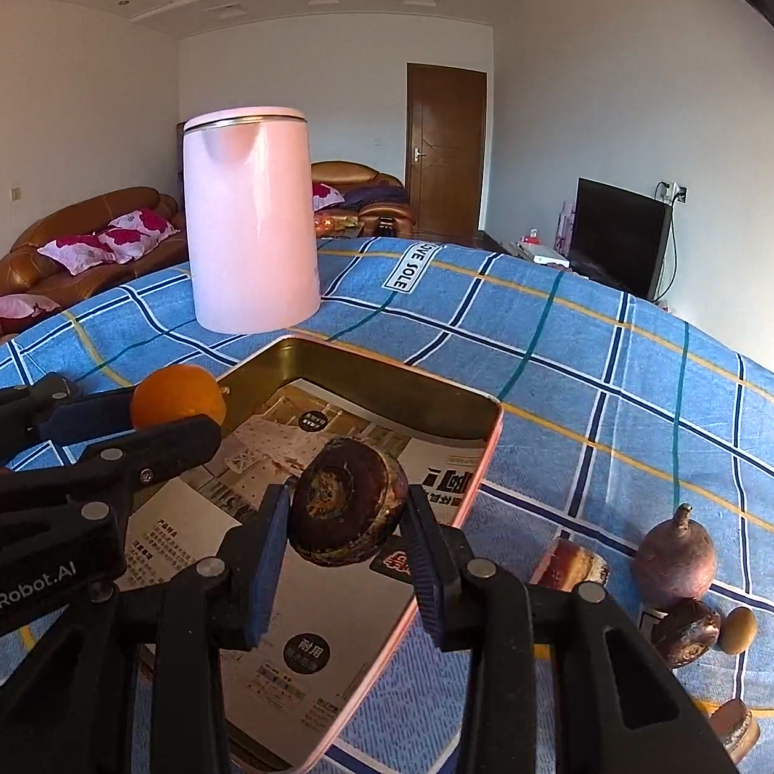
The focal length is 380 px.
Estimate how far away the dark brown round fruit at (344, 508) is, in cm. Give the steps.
Physical span: about 3.9 cm
Edges: (319, 564), (372, 448)
Apparent span = sqrt((372 - 319)^2 + (564 - 448)^2) = 128 px
Depth = focal length * physical span / apparent span = 380 * 3.9 / 128 = 11.6 cm
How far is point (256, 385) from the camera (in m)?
0.243
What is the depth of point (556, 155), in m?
1.962
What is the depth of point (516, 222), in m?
2.927
